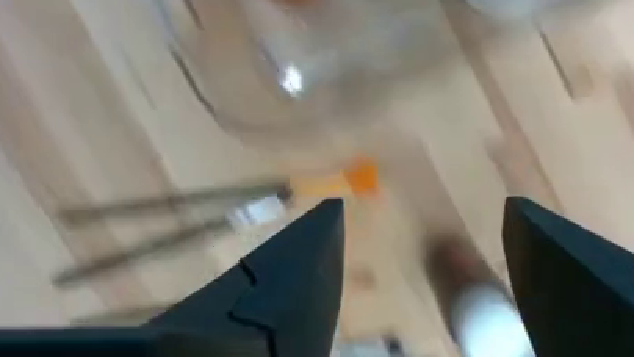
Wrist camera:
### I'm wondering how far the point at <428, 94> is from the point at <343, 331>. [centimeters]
14.6 centimeters or so.

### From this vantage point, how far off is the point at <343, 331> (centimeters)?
30.7 centimeters, roughly.

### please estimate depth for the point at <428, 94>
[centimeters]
27.9 centimeters, roughly.

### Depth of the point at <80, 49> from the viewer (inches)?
Around 11.4 inches.

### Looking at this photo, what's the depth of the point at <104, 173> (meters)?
Its depth is about 0.301 meters.

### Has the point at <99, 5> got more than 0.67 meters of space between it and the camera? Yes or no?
no

